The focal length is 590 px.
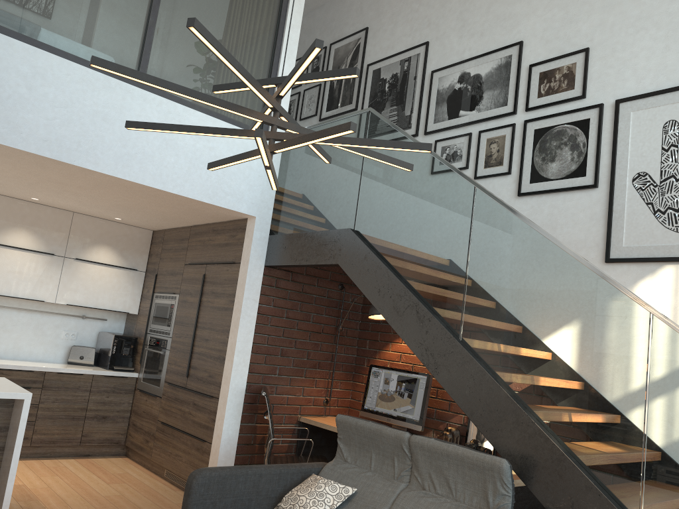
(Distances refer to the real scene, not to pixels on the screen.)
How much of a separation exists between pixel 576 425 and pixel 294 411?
2.91 m

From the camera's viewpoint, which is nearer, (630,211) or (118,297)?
(630,211)

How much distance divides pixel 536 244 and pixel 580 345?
1.96 ft

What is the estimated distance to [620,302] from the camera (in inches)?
110

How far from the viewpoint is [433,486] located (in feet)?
10.5

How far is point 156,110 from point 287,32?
5.04 feet

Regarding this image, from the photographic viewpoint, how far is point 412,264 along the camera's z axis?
384 cm

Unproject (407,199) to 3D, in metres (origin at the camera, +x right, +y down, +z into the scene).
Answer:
(0.46, -0.37, 3.99)

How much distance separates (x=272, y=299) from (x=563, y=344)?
2740 millimetres

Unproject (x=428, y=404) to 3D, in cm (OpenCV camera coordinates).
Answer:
(72, 122, 479)

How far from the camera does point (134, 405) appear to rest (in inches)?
239

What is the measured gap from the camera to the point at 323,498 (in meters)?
3.34

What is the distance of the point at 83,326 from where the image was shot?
6366 millimetres

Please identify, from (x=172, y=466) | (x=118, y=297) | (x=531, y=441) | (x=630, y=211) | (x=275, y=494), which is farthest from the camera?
(x=118, y=297)

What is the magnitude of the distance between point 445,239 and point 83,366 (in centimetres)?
428

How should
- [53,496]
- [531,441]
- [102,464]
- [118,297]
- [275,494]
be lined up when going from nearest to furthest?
[531,441] → [275,494] → [53,496] → [102,464] → [118,297]

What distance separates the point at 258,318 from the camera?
501 cm

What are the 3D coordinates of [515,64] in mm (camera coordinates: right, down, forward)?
(1486, -1603, 4962)

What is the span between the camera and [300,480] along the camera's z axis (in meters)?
3.63

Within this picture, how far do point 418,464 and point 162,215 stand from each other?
11.3ft

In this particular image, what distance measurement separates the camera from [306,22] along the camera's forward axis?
25.0 ft

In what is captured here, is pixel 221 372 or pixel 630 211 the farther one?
pixel 221 372

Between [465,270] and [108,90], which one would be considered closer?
[465,270]
